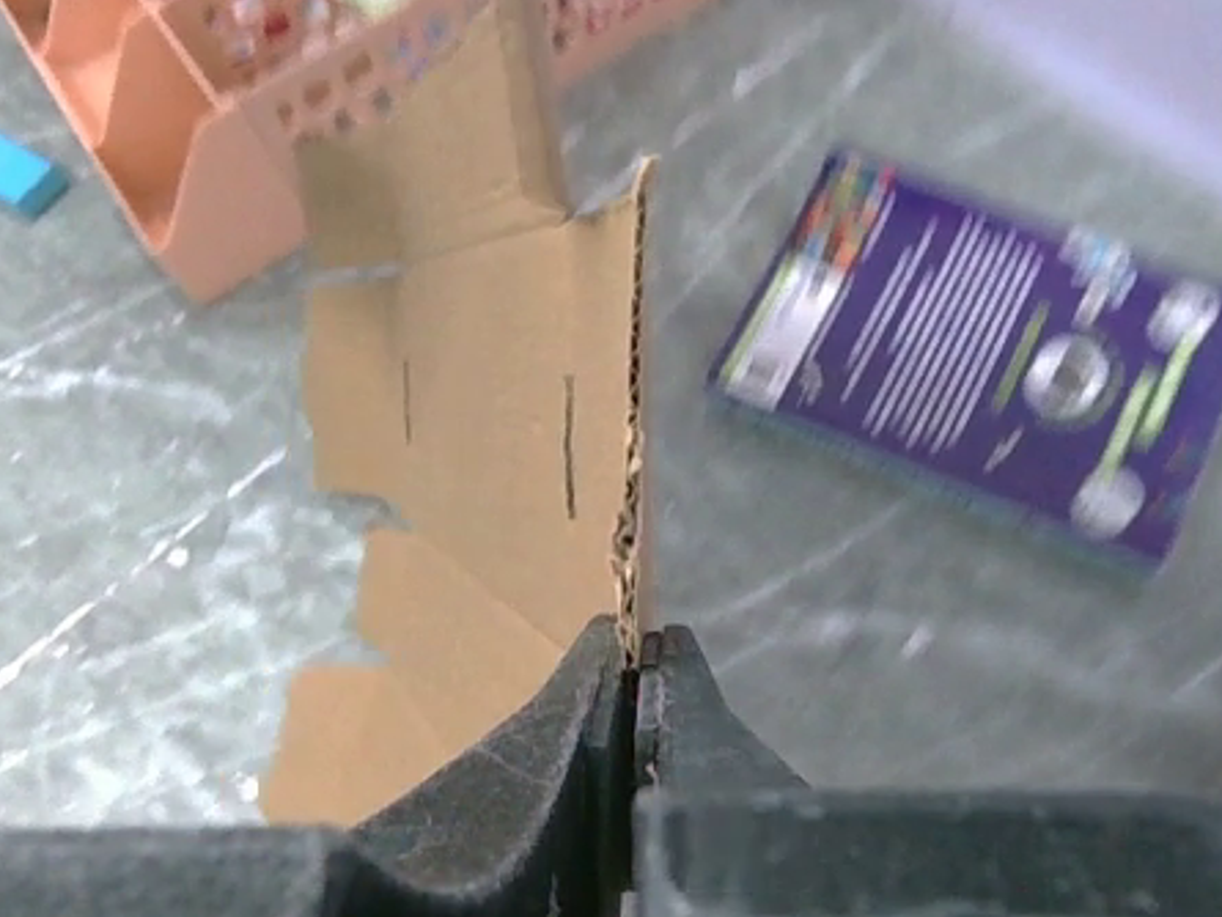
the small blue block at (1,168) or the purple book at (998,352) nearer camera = purple book
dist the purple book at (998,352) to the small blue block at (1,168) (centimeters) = 51.1
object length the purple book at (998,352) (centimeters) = 19.4
